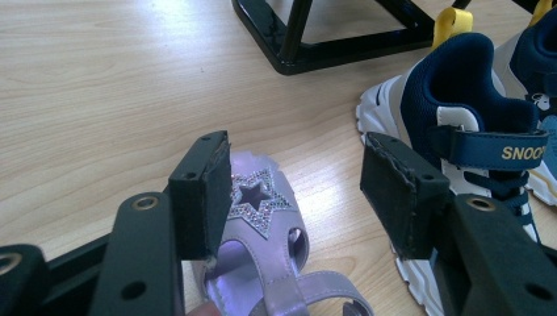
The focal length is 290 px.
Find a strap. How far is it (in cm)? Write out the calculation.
Position in the image: (502, 152)
Endpoints: (485, 169), (487, 134)
Span in the image = √((487 − 485)² + (169 − 134)²) = 35 px
Physical span ≈ 2.0 cm
Depth = focal length × physical span / span in the image = 290 × 2.0 / 35 = 16.6 cm
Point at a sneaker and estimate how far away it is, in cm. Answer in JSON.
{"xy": [524, 62], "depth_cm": 27.3}
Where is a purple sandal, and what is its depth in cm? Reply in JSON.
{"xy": [285, 290], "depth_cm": 11.4}
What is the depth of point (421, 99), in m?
0.196
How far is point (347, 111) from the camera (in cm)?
28.0
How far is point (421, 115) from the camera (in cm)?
19.4
